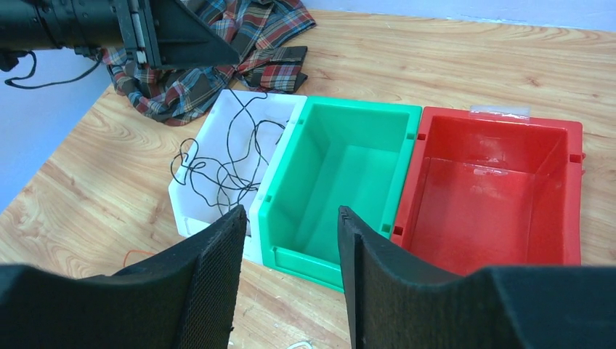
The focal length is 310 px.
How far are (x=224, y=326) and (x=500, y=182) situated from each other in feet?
1.013

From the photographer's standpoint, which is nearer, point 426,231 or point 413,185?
point 413,185

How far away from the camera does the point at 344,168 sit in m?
0.374

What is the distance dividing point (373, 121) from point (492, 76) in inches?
6.88

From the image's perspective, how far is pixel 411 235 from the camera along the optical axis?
0.301m

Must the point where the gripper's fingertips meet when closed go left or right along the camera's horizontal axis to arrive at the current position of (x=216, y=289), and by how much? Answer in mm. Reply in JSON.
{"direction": "left", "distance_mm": 21}

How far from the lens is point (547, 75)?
352 millimetres

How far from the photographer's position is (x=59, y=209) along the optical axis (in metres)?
0.507

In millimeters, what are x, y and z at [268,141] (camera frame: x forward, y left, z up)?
(424, 50, 42)

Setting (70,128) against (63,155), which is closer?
(63,155)

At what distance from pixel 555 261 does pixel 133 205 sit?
19.44 inches

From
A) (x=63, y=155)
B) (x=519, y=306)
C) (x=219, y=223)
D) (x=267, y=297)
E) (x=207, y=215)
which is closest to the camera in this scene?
(x=519, y=306)

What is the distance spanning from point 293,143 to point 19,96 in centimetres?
56.7

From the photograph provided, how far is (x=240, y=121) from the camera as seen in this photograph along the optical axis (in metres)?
0.406

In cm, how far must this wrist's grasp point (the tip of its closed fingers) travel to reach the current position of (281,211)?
16.4

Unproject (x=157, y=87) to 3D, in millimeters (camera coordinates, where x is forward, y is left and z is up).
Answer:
(545, 260, 149)

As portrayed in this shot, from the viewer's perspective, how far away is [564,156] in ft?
0.791

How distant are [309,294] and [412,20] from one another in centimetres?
40.3

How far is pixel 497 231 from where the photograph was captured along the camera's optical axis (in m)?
0.294

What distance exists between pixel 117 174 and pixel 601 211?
614 mm

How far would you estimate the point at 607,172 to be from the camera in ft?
0.951

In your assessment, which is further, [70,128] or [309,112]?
[70,128]

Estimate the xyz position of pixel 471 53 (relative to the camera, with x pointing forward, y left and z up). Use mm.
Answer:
(398, -213, 153)

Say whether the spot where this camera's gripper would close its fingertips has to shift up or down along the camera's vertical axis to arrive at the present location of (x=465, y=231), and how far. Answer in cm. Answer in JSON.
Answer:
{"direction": "down", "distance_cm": 3.8}

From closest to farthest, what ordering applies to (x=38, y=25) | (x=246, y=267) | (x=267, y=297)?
(x=38, y=25)
(x=267, y=297)
(x=246, y=267)

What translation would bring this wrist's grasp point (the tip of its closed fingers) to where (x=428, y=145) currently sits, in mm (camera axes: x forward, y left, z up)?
(141, -121, 44)

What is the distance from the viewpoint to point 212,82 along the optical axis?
0.498m
